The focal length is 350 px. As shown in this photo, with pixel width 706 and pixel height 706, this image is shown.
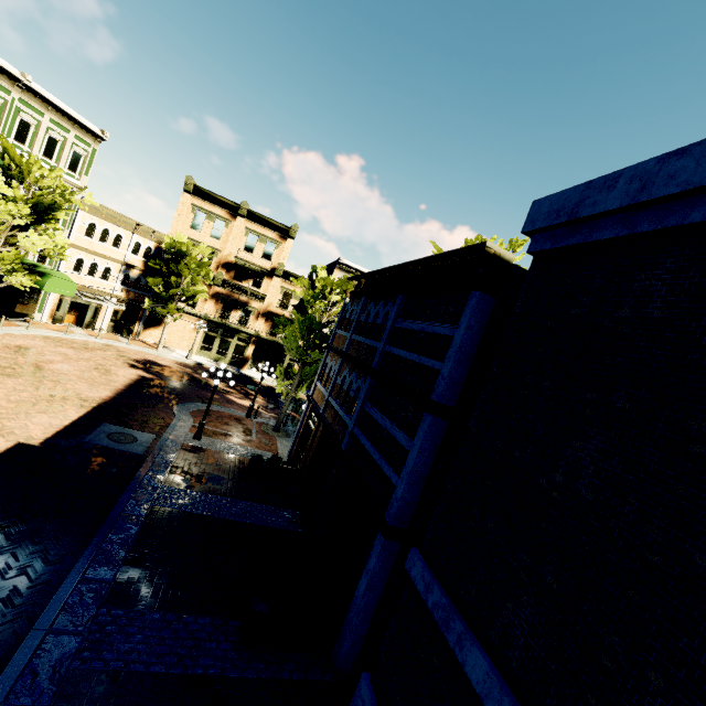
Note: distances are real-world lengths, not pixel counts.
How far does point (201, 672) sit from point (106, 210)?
102ft

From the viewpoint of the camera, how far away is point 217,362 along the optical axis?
35.0 meters

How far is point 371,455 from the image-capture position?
9781 mm

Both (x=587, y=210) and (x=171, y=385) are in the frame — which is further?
(x=171, y=385)

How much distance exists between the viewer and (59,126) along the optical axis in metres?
22.9

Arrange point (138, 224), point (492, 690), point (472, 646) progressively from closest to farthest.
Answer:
point (492, 690) → point (472, 646) → point (138, 224)

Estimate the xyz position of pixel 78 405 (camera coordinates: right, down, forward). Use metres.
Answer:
(-12.13, 2.32, 15.62)

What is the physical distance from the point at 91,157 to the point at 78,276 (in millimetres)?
8644

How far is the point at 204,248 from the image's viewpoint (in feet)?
102

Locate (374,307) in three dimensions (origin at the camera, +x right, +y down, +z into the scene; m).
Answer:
(0.84, -1.78, 13.76)

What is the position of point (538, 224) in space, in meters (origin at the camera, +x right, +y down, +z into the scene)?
(3.29, -2.28, 6.25)

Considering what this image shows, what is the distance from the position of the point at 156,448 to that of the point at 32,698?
30.6ft

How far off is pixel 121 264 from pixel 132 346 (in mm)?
6981

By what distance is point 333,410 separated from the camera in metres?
14.1

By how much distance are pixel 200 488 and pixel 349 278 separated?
11.2 m

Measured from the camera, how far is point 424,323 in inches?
370

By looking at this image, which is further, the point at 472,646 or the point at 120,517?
the point at 120,517

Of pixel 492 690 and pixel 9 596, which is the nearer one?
pixel 492 690

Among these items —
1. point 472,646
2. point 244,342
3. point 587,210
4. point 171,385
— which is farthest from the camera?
point 244,342

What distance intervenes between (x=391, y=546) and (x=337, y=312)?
53.0 feet

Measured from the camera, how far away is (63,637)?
6.35 m

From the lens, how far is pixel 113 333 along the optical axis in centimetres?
3066

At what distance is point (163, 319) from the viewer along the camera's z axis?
109 ft
